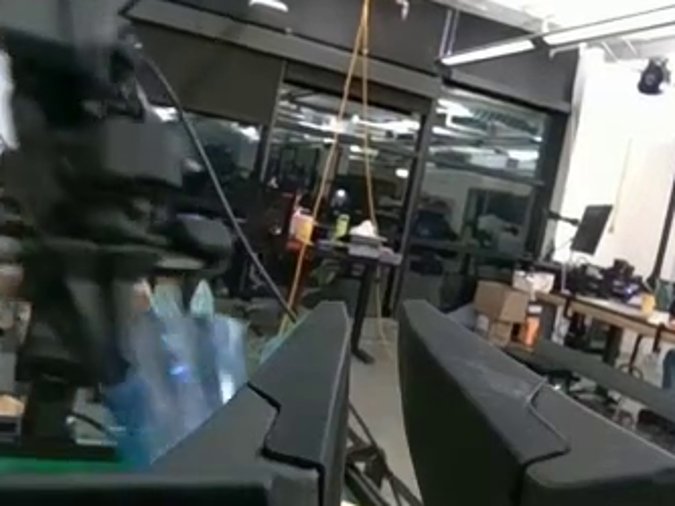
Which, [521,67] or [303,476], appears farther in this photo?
[521,67]

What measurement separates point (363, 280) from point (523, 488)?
12.482 feet

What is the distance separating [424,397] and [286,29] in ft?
13.123

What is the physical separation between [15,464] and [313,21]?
3595 millimetres

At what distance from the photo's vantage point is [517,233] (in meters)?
4.726

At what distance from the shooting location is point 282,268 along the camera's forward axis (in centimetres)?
357.7

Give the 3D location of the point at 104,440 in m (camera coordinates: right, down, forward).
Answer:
(-0.262, 0.210, 0.745)

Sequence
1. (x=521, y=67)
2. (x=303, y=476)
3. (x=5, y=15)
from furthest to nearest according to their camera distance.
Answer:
(x=521, y=67)
(x=5, y=15)
(x=303, y=476)

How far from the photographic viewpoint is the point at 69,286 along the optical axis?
343mm

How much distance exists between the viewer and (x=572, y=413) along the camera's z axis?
70 millimetres

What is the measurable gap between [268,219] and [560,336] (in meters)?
1.666

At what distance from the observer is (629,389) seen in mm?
2957

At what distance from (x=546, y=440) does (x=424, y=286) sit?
4513 millimetres

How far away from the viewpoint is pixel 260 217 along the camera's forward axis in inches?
139.01

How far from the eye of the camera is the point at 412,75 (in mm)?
4223

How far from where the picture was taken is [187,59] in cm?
364.1

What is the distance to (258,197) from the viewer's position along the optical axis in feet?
11.630

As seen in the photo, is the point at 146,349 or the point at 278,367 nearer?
the point at 278,367

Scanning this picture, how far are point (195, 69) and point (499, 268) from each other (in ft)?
8.148

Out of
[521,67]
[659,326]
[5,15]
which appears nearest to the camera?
[5,15]

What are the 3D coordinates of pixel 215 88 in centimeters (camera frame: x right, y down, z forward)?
(-69.5, -94.2, 370.5)

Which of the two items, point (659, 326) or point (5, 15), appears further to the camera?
point (659, 326)

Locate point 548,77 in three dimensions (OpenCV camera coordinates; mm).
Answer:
(1479, -1236, 4606)
